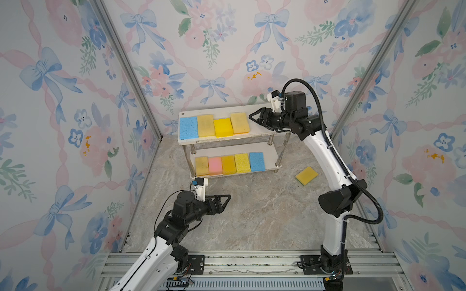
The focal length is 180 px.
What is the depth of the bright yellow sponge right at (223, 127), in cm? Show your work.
Opposite edges: (214, 128), (232, 126)
Physical span ~ 7.4 cm
Apparent span = sqrt((232 - 214)**2 + (128 - 126)**2) = 18 px
Depth = focal length * physical span / apparent span = 180 * 7.4 / 18 = 74.0 cm
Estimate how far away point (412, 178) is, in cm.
70.0
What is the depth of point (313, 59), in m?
0.891
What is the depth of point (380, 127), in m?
0.862
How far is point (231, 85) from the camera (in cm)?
99.1
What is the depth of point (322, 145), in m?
0.540
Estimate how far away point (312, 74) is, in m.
0.944
